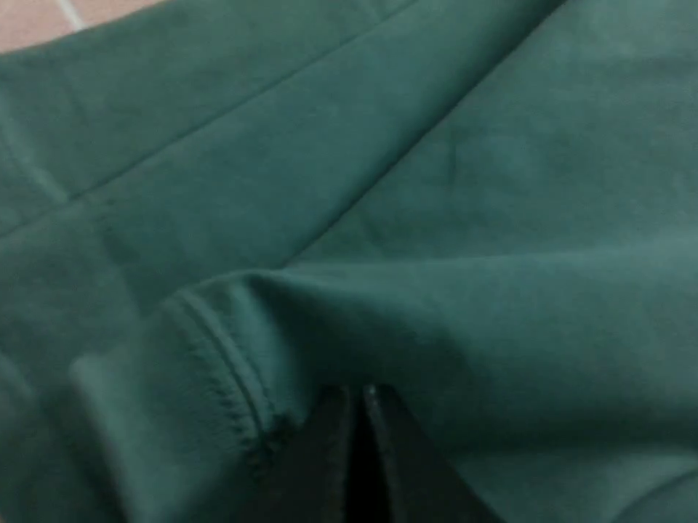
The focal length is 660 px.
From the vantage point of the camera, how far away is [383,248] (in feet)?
0.539

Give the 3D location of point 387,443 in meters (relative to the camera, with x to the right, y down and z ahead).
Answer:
(0.005, 0.026, 0.092)

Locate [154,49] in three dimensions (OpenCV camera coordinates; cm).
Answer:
(-5.7, -6.2, 19.3)

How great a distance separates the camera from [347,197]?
17.5 cm

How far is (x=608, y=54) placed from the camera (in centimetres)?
18.5

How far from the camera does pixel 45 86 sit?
186 millimetres

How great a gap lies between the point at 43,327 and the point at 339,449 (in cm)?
10.0

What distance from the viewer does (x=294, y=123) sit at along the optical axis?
0.181m

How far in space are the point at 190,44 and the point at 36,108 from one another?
0.047m

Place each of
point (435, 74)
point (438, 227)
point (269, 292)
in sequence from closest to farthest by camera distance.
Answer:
1. point (269, 292)
2. point (438, 227)
3. point (435, 74)

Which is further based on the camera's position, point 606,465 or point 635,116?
point 635,116

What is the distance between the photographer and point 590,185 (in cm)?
17.1

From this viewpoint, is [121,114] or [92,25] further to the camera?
[92,25]

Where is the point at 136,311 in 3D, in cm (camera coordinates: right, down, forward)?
(-5.2, 1.2, 16.0)

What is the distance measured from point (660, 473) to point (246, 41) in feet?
0.514

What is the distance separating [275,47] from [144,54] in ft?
0.125

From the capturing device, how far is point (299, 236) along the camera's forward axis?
17.0 cm

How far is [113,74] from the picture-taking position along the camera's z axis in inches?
7.44

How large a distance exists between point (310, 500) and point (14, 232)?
0.411 ft

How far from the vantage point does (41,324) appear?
0.520 feet

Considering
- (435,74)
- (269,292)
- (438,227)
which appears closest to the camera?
(269,292)

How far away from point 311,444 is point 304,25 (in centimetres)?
14.2
